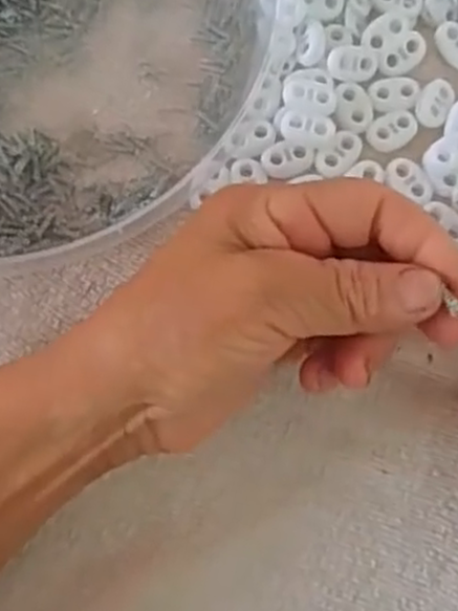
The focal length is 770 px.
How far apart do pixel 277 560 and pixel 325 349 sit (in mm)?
86

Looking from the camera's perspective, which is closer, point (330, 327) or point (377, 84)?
point (330, 327)

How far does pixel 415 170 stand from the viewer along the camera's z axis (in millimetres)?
308

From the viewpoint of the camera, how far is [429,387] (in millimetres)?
297

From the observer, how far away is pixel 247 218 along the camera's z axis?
0.767 ft

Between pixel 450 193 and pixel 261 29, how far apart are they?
0.11 m

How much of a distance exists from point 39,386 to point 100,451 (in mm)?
28

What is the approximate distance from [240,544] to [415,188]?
15.4 centimetres

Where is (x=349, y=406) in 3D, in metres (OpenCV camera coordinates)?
(0.046, 0.038, 0.295)

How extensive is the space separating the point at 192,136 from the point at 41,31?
8.0cm

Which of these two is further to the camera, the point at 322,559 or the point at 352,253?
the point at 322,559

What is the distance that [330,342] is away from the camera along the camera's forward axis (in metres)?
0.25

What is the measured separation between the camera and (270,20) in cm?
31.8

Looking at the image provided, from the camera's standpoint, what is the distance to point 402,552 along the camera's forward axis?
0.937 ft

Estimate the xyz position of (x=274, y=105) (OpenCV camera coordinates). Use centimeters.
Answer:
(1.9, -8.4, 31.4)

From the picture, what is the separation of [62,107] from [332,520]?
0.648 ft

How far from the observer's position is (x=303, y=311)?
22.8 centimetres

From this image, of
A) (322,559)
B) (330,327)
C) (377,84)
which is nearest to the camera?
(330,327)

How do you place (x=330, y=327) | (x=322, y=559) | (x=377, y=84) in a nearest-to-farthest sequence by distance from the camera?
(x=330, y=327) < (x=322, y=559) < (x=377, y=84)

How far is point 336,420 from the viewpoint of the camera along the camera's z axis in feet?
0.96

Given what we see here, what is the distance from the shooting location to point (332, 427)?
29.4 centimetres

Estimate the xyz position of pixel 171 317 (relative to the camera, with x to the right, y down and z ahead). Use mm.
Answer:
(-17, 3, 225)

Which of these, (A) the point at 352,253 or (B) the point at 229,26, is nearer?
(A) the point at 352,253
